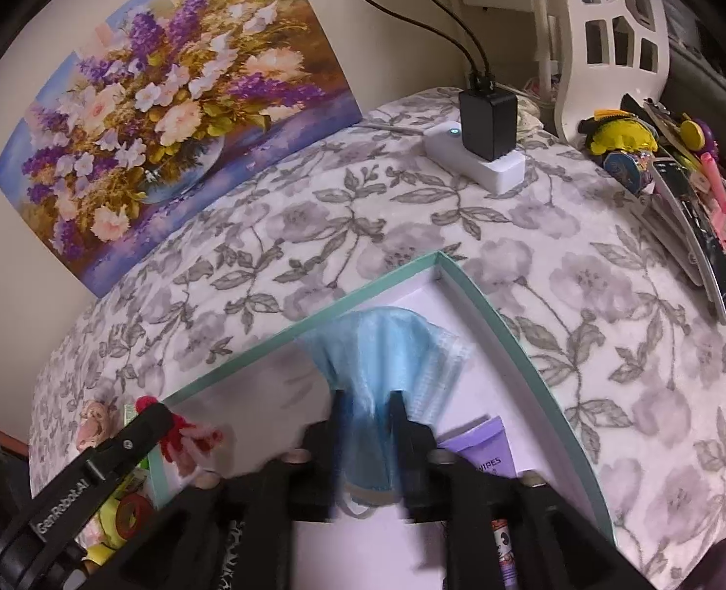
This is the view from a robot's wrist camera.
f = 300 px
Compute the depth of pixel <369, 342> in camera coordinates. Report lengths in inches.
4.4 inches

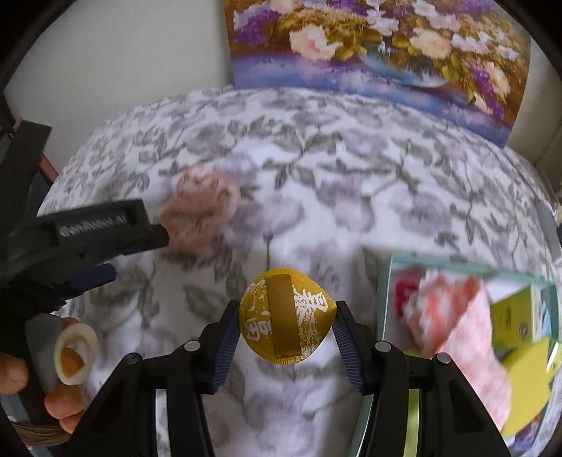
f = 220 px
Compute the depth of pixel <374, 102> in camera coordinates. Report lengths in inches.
11.1 inches

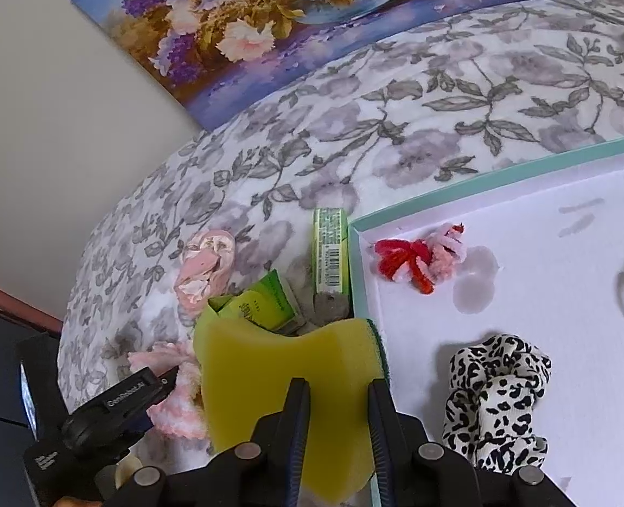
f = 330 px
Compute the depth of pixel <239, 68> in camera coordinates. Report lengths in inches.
17.0 inches

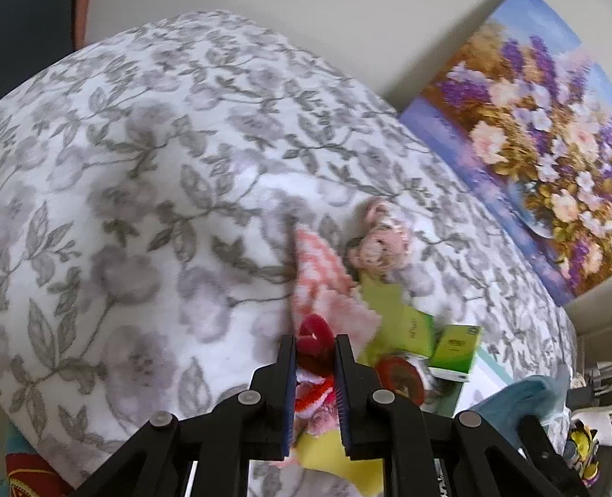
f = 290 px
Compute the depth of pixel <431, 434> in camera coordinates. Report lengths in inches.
2.4 inches

